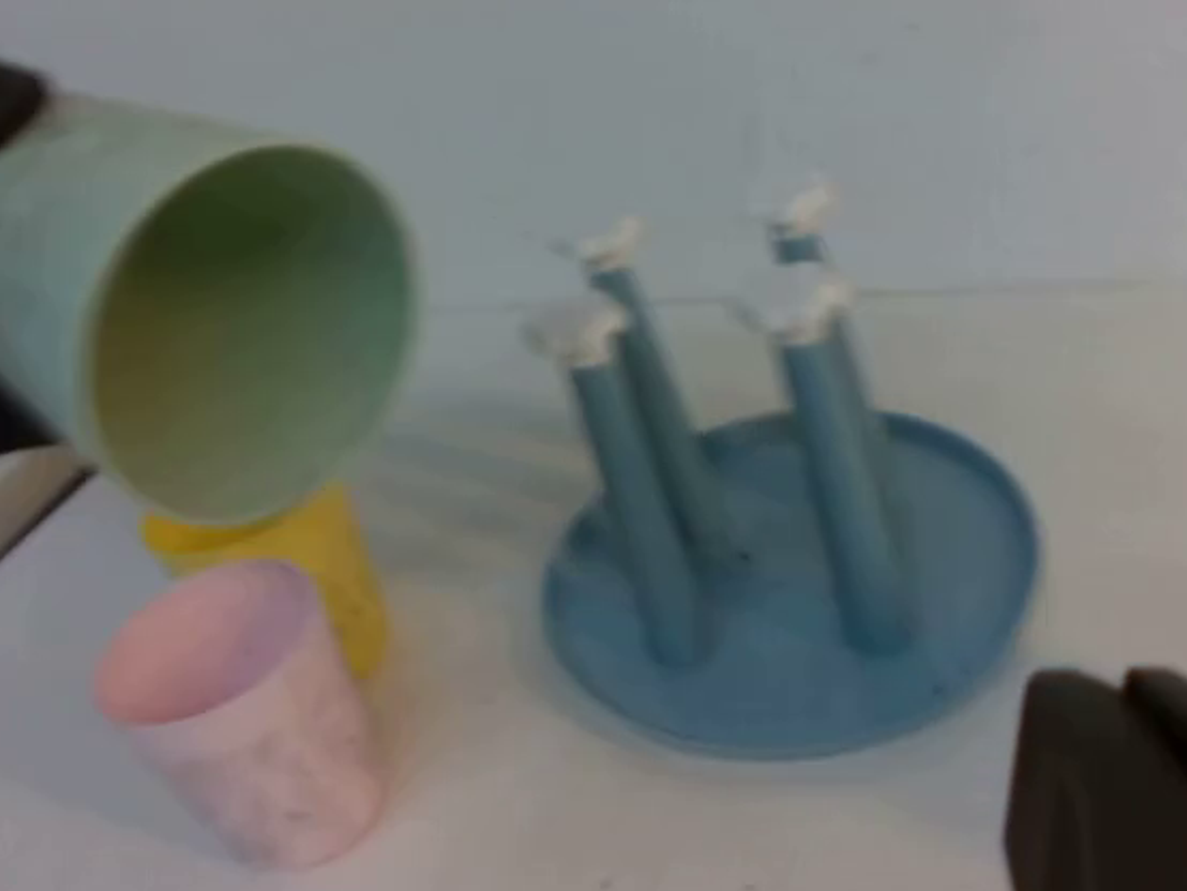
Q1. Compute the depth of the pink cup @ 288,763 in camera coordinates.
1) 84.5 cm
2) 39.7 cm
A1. 2

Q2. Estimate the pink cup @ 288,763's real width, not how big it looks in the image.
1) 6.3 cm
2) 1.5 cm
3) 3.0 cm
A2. 1

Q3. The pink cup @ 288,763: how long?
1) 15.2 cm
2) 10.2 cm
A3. 2

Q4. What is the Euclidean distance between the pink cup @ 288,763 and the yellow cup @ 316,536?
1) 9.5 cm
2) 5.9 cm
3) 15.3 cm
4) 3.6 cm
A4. 1

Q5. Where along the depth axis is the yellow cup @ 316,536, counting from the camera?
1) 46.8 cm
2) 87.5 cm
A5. 1

